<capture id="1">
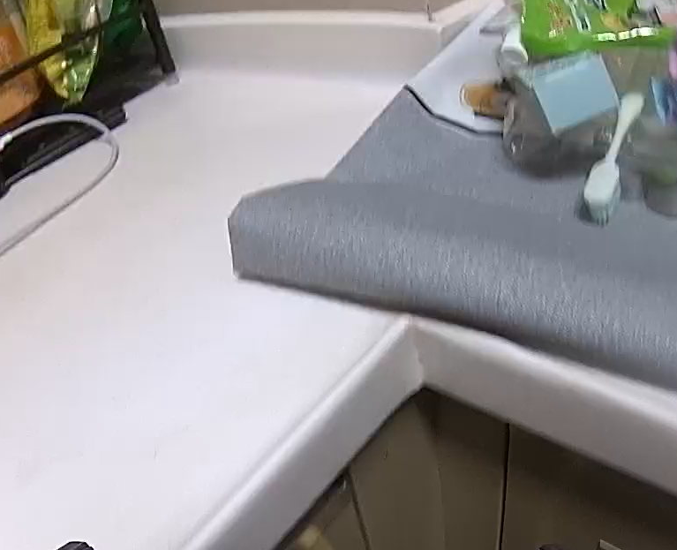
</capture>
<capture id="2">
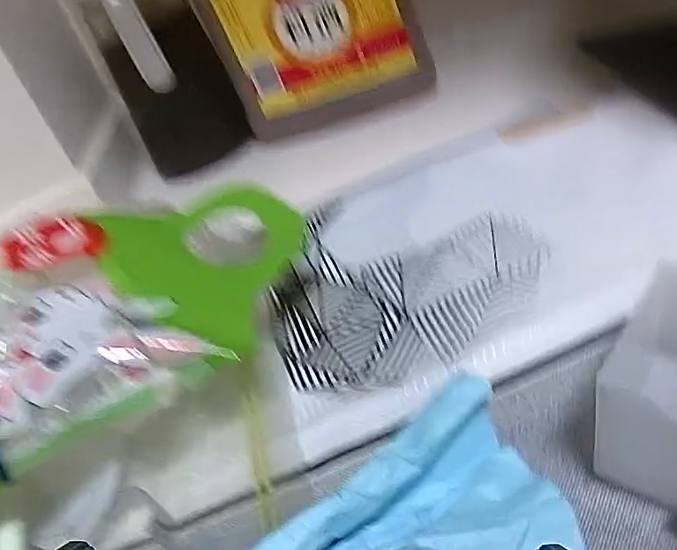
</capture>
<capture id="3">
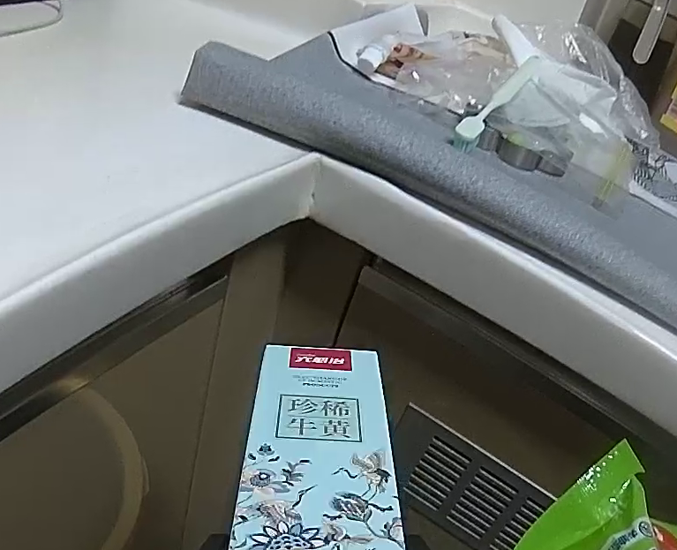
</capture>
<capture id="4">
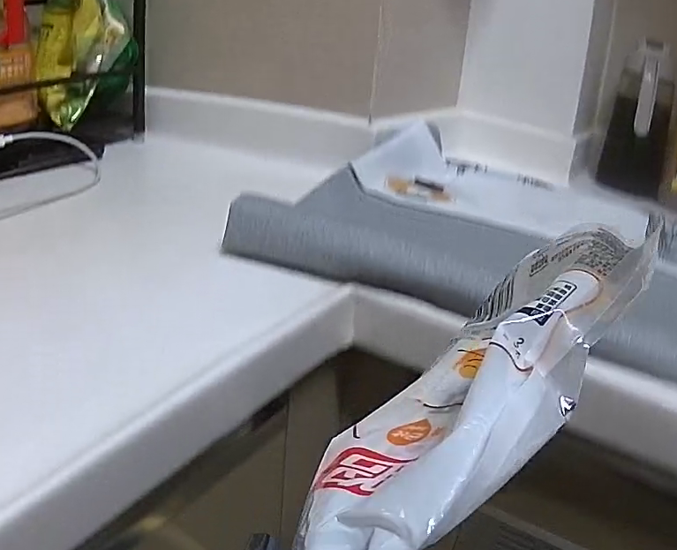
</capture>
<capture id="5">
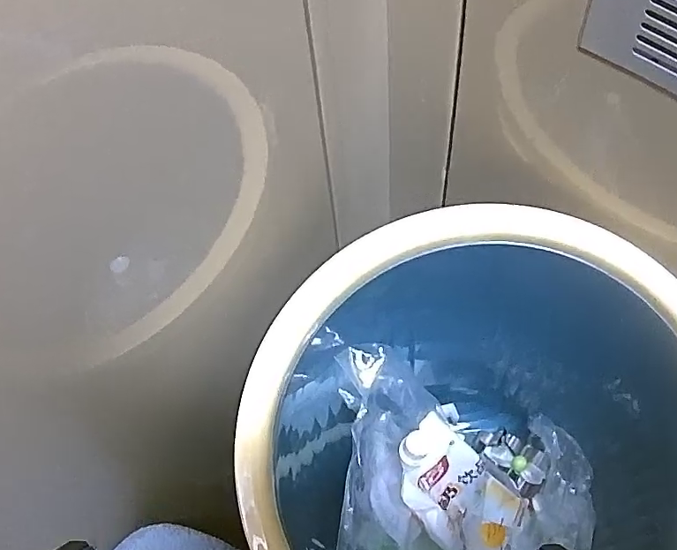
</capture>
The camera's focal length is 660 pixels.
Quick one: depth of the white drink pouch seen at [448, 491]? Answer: 42.4 centimeters
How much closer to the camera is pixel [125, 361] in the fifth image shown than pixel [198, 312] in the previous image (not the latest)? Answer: 7.8 centimeters
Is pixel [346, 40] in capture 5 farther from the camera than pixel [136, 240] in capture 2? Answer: yep
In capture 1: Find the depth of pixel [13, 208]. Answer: 46.9 centimeters
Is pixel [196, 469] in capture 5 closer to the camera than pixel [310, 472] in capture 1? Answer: nope
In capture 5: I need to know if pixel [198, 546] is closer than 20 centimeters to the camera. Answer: nope
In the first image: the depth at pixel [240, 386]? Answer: 26.7 centimeters
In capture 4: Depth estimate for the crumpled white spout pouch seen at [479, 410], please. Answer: 14.0 centimeters
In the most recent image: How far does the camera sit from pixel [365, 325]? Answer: 40.2 centimeters
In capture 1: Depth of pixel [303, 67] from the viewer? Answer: 53.6 centimeters
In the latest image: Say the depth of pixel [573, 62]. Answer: 30.3 centimeters
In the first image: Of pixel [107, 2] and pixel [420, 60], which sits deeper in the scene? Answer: pixel [107, 2]
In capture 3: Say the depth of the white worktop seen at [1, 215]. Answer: 24.7 centimeters
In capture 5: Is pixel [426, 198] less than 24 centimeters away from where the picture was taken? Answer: nope
